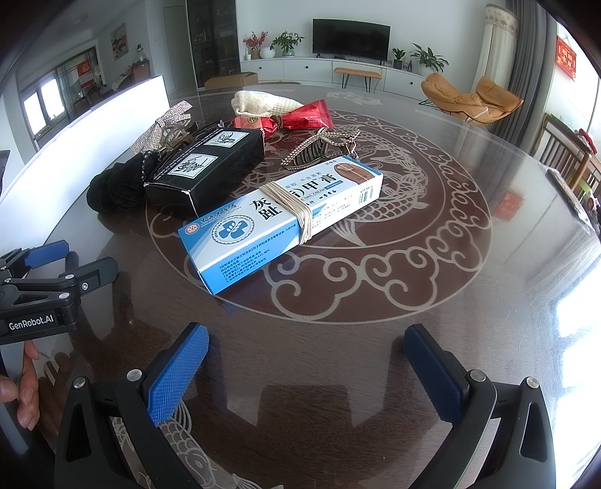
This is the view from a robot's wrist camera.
(1) Camera distance of the black box? If it isn't there, say "None".
Solution: Roughly 0.149 meters.
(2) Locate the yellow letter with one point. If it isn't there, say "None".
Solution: None
